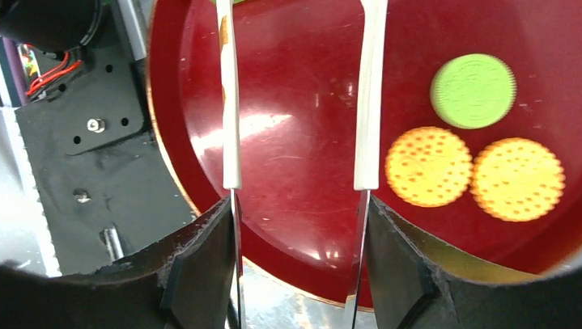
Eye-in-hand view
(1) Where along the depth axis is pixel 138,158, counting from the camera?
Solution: I'd estimate 25.7 cm.
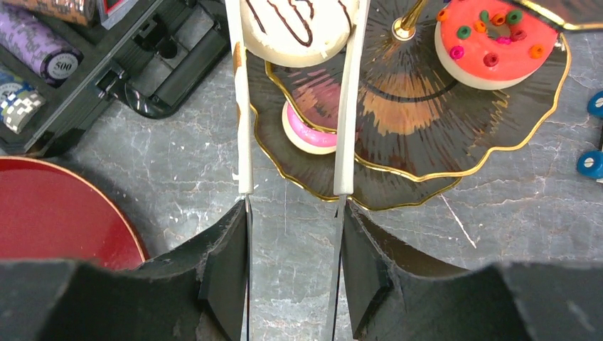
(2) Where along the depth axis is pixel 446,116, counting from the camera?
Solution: I'd estimate 19.2 cm.
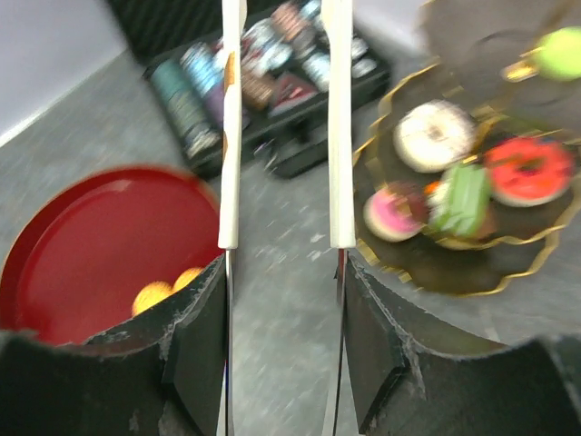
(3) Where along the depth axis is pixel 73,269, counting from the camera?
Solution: I'd estimate 51.6 cm.
